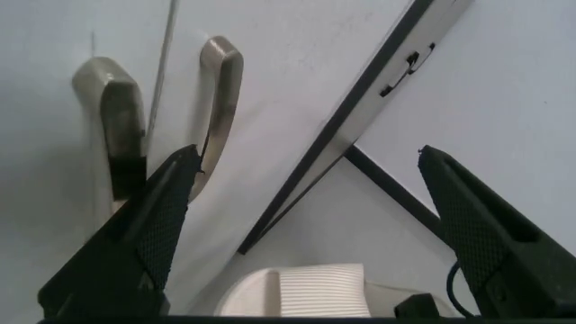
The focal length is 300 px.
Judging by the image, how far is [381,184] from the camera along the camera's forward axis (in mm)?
1128

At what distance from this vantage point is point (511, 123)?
840mm

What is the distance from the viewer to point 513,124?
83.8 cm

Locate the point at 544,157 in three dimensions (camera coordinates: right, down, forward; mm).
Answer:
(731, -18, 826)

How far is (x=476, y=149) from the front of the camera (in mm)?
913

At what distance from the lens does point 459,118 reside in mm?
907

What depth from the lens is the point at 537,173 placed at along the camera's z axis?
84.6 centimetres

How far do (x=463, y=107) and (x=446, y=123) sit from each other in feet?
0.22

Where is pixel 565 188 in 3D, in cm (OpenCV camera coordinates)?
(79.3, 7.0, 82.6)

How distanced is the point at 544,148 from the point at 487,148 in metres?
0.14

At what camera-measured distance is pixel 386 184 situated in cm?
111.8

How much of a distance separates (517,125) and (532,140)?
0.06 metres

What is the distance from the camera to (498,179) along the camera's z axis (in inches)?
35.90

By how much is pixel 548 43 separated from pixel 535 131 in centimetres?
23.2

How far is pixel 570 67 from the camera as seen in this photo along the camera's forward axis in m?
0.72

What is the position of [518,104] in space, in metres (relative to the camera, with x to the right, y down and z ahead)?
(0.649, -0.167, 0.814)
